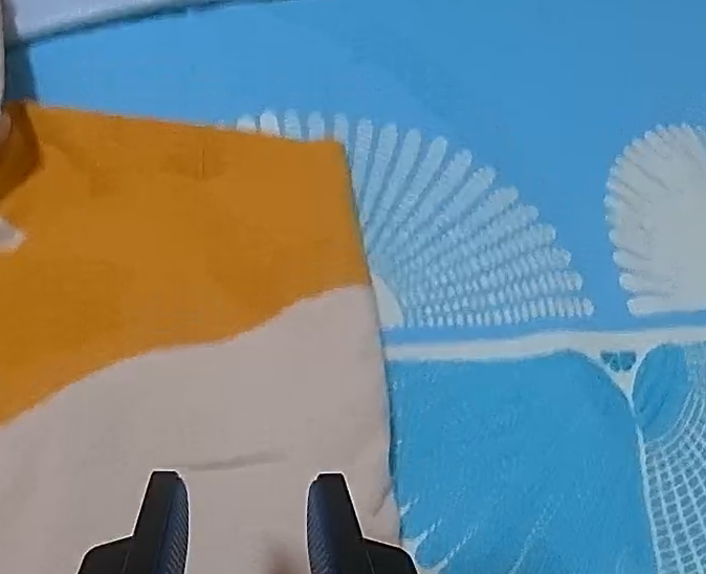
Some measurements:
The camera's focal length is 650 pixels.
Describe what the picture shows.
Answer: A gripper with two dark fingers is over an orange and pale beige piece of fabric lying on a blue cloth with white patterns.
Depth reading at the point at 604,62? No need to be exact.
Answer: The picture puts the point at 604,62 at a depth of 450 mm.
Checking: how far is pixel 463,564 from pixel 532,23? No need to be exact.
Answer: In the real scene, pixel 463,564 and pixel 532,23 are separated by 404 mm, point to point.
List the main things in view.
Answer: Orange and beige fabric, blue patterned cloth, two gripper fingers
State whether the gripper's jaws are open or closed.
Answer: Open
